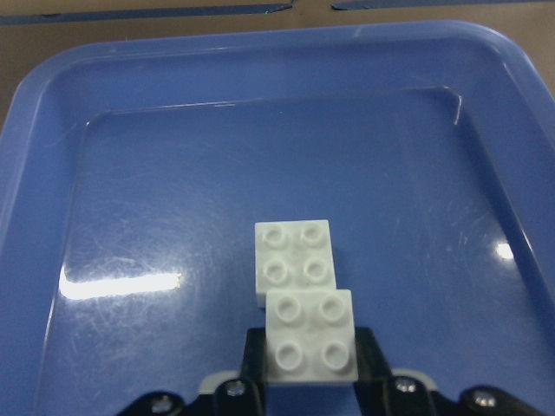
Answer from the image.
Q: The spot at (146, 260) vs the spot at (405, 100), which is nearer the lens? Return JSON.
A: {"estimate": "spot at (146, 260)"}
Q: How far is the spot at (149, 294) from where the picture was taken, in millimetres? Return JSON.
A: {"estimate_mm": 180}
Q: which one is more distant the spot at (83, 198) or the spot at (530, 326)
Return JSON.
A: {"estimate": "spot at (83, 198)"}
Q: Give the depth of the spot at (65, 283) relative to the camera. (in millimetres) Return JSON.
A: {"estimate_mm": 183}
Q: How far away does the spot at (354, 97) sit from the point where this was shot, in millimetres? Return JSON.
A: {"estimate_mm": 239}
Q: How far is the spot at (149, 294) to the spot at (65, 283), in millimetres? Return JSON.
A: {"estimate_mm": 40}
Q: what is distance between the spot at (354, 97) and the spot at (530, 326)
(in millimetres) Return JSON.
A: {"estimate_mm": 148}
